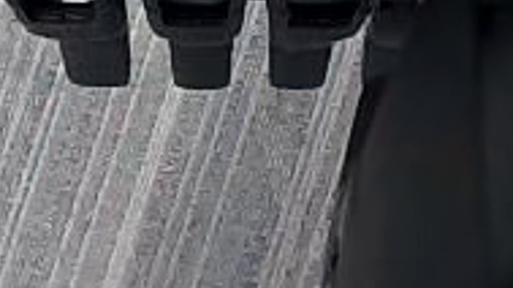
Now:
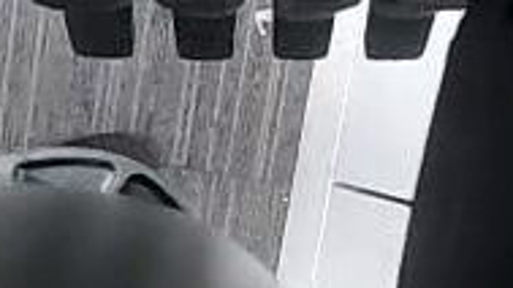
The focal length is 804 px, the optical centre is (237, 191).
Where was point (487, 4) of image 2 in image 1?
on the gripper
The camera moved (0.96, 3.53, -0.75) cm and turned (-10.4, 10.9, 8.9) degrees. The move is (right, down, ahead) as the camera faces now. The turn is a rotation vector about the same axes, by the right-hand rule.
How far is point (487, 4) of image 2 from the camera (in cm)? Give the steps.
Match in image 1: it moves with the camera, so can't triangulate
Depth by eye ≈ 6.1 cm
